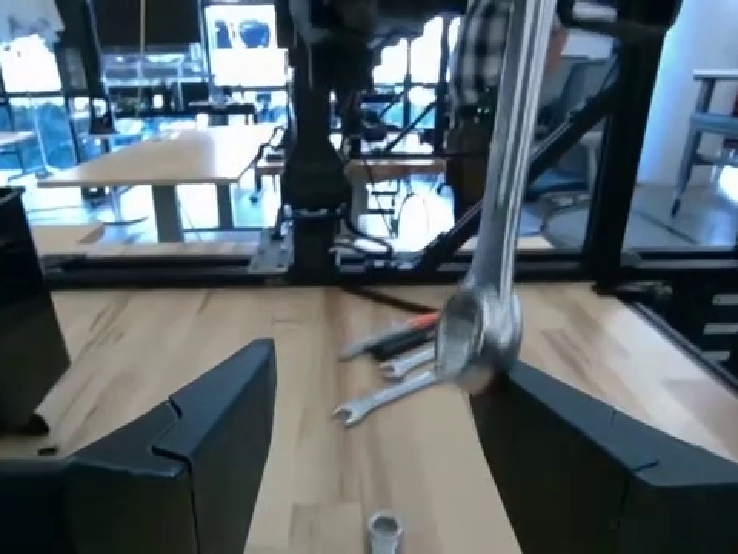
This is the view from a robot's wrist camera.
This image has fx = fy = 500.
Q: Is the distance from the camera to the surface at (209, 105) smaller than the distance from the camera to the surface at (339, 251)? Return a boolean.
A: False
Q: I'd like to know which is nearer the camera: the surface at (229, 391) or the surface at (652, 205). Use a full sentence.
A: From the camera's viewpoint, the closer of the surface at (229, 391) and the surface at (652, 205) is the surface at (229, 391).
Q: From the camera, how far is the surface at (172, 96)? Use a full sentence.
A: The surface at (172, 96) is at a depth of 11.8 feet.
